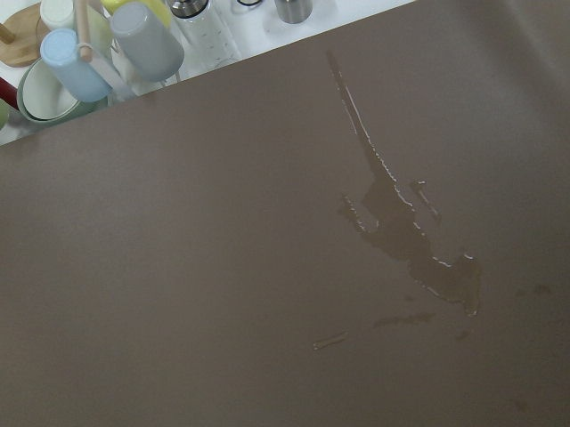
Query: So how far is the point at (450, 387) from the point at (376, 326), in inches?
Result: About 3.3 in.
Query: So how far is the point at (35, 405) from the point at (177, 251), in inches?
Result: About 9.1 in.
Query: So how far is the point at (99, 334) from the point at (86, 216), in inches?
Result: About 5.7 in.
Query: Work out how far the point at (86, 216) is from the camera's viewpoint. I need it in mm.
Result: About 516 mm.
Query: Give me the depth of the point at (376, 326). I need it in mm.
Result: About 414 mm.
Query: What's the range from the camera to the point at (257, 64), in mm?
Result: About 529 mm.
